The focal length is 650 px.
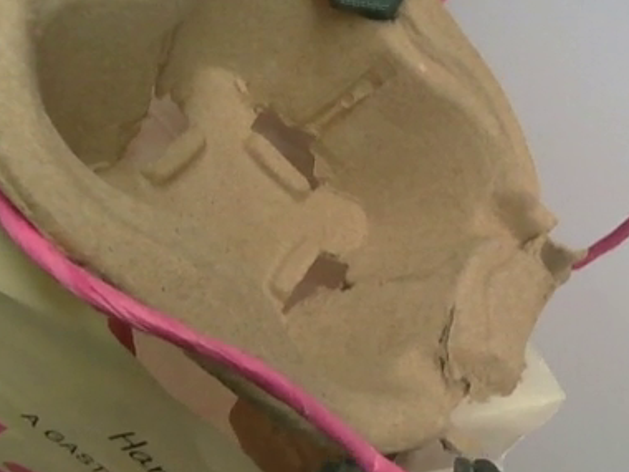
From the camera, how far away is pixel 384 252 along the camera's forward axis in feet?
0.50

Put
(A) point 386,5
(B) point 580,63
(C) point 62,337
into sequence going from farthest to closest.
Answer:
(B) point 580,63
(A) point 386,5
(C) point 62,337

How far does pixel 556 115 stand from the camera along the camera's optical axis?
2.274ft

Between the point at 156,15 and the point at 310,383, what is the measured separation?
0.212 ft

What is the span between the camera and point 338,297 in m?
0.14

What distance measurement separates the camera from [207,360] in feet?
0.27

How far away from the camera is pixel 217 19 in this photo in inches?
5.56

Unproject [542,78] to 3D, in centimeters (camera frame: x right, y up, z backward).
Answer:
(25.6, 17.7, -71.4)

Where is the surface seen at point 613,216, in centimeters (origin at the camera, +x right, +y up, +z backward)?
(30.3, 2.1, -62.8)

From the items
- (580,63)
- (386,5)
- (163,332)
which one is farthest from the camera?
(580,63)

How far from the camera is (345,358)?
124 mm

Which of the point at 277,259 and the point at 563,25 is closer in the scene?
the point at 277,259

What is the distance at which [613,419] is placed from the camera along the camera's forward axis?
587 mm

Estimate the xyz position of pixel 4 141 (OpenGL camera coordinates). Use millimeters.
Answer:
(-36, 11, -79)

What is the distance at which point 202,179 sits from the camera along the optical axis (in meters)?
0.14

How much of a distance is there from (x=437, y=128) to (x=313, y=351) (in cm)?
5.8

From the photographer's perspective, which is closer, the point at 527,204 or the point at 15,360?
the point at 15,360

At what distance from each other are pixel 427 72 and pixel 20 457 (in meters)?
0.11

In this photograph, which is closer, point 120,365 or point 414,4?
point 120,365

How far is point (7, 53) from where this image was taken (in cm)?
8.4

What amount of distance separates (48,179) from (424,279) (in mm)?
76

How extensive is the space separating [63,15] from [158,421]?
63 mm

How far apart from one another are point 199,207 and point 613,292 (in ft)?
1.89
